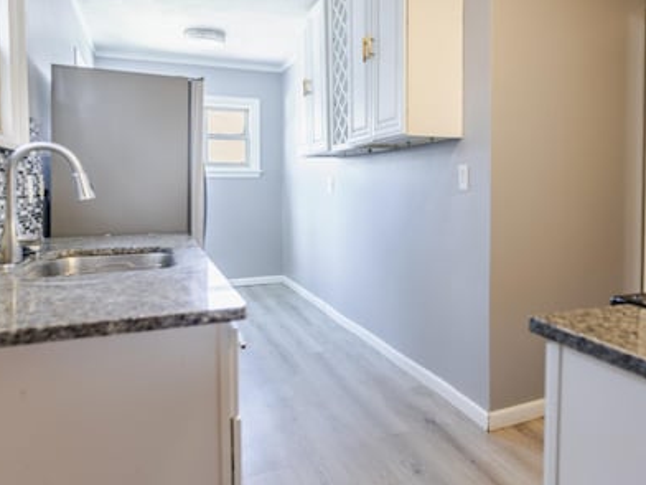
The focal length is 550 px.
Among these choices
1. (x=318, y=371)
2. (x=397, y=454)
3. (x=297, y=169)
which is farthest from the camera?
(x=297, y=169)

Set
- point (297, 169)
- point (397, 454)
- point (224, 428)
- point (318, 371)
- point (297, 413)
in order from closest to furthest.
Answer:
point (224, 428), point (397, 454), point (297, 413), point (318, 371), point (297, 169)

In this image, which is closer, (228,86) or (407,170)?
(407,170)

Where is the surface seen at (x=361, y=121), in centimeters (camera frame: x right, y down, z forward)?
(23, -68, 311)

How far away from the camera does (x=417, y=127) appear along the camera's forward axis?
2.59 m

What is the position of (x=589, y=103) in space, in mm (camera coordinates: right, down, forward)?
(1296, -680, 2553)

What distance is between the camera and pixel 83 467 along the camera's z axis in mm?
1126

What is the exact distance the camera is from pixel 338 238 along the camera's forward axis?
4452 mm

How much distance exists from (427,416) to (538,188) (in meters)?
1.22

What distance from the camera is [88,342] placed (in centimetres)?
112

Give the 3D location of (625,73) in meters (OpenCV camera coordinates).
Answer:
(1.51, -0.85, 2.60)

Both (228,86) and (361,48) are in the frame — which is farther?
(228,86)

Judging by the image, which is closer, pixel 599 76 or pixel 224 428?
pixel 224 428

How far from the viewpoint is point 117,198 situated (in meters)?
3.08

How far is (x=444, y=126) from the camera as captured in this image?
8.57 ft

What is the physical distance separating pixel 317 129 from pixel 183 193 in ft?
4.05

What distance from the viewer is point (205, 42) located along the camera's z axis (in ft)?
16.6

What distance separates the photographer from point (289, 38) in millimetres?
4933

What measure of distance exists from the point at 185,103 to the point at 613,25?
226 cm

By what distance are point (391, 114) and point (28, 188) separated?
1.68m

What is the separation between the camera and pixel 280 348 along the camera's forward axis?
387 centimetres

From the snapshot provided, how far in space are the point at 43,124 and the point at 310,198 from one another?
2513mm

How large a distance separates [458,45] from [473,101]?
0.32 metres
